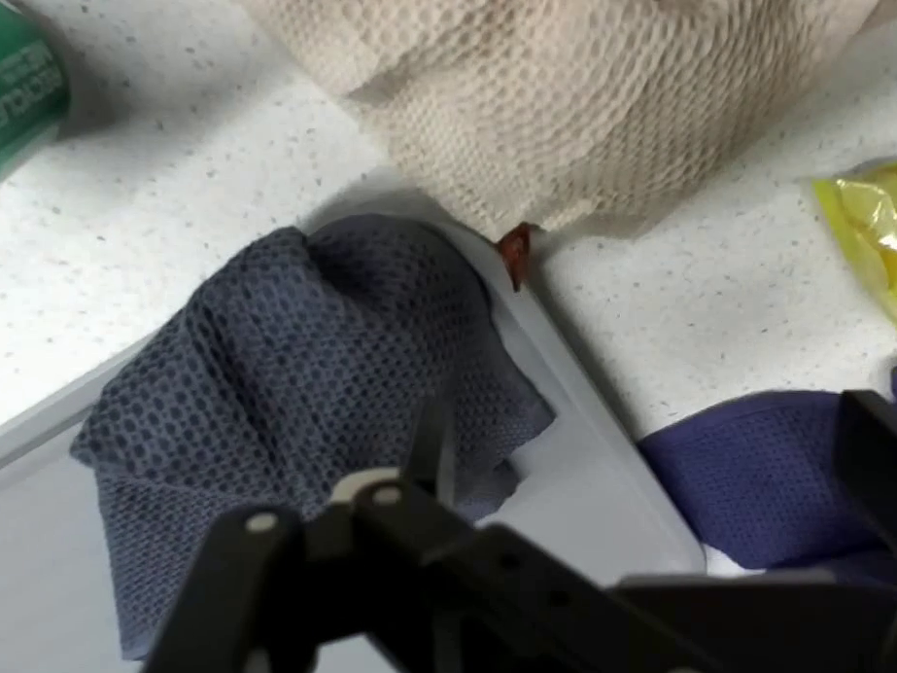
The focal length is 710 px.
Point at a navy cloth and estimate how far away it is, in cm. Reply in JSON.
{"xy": [264, 402], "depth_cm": 23.4}
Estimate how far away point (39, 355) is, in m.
0.292
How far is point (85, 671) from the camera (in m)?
0.403
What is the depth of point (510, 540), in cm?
9.4
